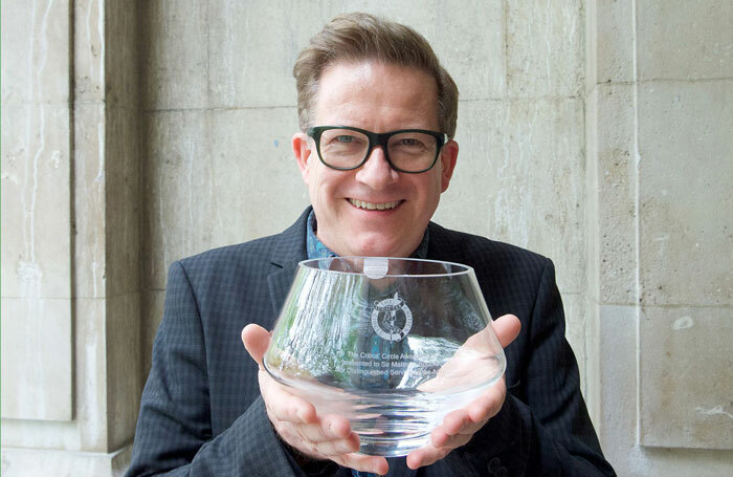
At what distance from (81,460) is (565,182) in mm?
2697

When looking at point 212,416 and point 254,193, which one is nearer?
point 212,416

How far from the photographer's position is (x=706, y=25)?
2.32 meters

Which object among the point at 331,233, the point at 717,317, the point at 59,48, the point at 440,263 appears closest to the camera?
the point at 440,263

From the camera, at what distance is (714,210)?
7.64 ft

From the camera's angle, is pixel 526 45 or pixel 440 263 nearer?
pixel 440 263

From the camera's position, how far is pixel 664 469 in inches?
96.3

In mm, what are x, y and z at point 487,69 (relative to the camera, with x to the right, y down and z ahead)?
(587, -818, 2811)

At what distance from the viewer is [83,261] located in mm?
2787

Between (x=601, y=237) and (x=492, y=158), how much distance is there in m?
0.65

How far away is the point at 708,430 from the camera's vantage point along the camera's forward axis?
236cm

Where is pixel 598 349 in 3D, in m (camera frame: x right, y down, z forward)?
(0.99, 0.47, 2.48)

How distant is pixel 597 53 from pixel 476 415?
2.13 m

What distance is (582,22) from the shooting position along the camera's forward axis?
2.76 m

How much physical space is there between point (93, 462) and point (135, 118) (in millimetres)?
1724

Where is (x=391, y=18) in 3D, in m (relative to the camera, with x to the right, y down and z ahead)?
(0.12, -1.10, 2.89)

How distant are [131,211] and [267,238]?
58.0 inches

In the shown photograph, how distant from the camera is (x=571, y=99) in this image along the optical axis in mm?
2762

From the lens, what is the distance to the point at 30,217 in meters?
2.77

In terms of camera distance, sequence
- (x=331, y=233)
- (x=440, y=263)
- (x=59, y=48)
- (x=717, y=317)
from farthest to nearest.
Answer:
(x=59, y=48) > (x=717, y=317) > (x=331, y=233) > (x=440, y=263)

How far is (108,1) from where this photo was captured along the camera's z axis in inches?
110

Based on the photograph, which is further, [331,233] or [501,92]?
[501,92]

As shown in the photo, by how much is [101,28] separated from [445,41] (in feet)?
5.45
